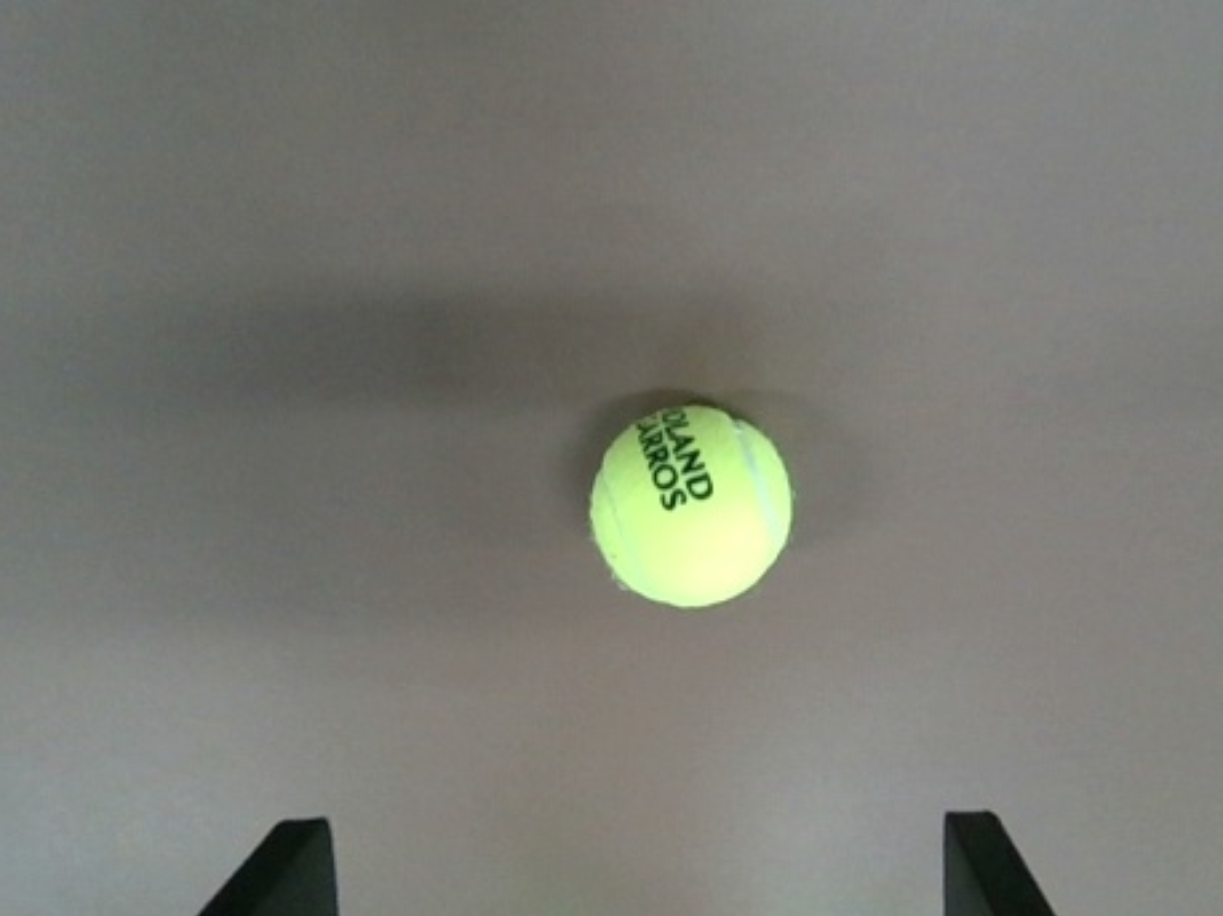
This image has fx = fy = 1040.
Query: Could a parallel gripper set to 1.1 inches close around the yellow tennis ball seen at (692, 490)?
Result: no
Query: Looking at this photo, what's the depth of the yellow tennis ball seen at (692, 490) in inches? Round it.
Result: 13 inches
